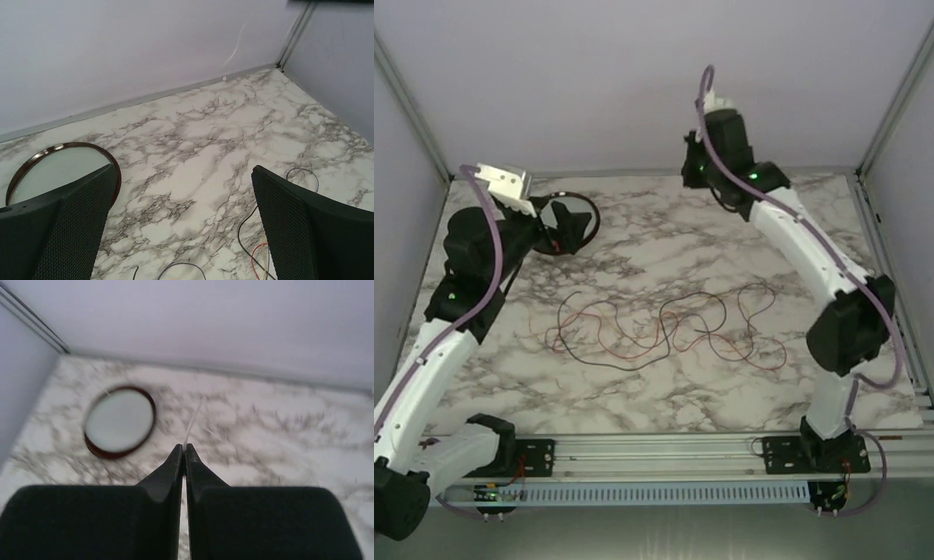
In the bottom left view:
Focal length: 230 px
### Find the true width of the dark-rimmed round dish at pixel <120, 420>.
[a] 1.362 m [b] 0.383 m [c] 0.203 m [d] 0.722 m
[c] 0.203 m

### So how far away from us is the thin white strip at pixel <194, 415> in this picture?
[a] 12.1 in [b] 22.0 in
[b] 22.0 in

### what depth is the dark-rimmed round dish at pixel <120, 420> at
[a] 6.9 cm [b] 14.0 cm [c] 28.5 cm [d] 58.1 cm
[d] 58.1 cm

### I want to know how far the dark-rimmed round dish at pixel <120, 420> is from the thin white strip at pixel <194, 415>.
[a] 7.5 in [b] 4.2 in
[a] 7.5 in

